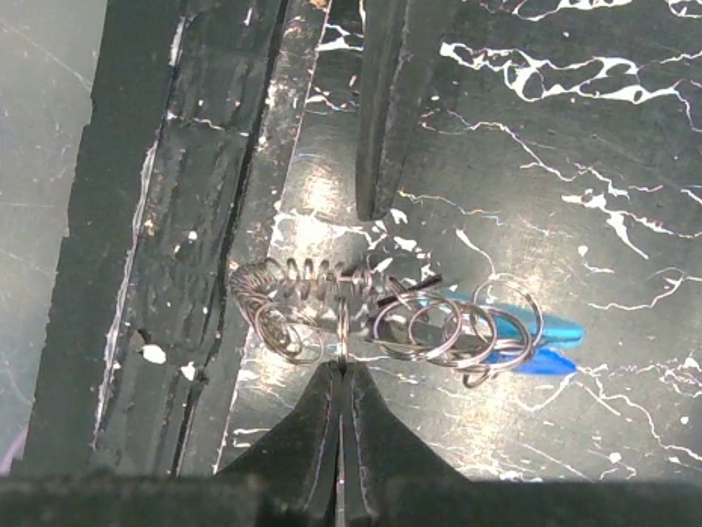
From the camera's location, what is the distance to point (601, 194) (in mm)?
369

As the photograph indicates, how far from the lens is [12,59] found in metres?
0.426

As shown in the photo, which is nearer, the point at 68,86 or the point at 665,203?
the point at 665,203

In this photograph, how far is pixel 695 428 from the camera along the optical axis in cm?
36.8

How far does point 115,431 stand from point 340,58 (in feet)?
1.021

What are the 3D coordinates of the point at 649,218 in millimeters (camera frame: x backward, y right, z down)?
(-365, 184, -28)

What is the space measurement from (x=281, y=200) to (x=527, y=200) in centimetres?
16.0

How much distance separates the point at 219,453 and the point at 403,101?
36.8 cm

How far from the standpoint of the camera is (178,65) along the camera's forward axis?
1.339 ft

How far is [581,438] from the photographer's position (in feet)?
1.245

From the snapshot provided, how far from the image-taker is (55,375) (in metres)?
0.437

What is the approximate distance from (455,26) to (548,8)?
0.186 ft

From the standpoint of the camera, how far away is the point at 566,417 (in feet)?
1.247

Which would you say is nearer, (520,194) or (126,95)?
(520,194)

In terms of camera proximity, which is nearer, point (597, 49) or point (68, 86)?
point (597, 49)

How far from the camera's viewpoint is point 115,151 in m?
0.417

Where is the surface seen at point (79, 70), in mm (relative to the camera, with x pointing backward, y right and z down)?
(-418, -190, -135)

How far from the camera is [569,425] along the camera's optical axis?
0.380 m

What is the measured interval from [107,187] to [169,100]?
7.6 centimetres

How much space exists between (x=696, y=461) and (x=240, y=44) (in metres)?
0.403

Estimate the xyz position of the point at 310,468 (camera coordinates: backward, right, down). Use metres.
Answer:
(-0.079, -0.006, 0.028)
